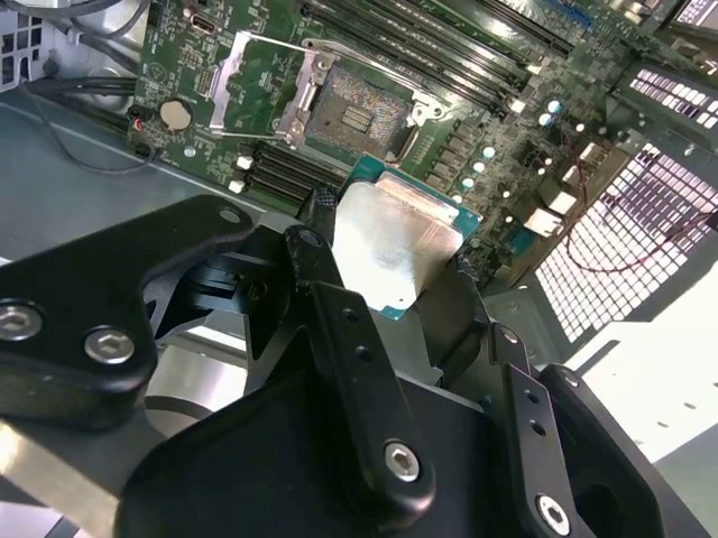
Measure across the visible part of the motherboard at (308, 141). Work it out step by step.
Real size ≈ 33.1 cm
Edge pixels: (134, 141), (608, 141)
Size in the image = 608 − 134 = 474 px
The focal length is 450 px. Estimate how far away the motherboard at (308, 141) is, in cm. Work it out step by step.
Depth = focal length × real size / size in the image = 450 × 33.1 / 474 = 31.4 cm
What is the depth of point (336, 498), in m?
0.06
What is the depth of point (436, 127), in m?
0.31
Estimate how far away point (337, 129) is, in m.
0.31
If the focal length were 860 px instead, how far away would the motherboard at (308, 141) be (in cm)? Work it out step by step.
Depth = focal length × real size / size in the image = 860 × 33.1 / 474 = 60.1 cm
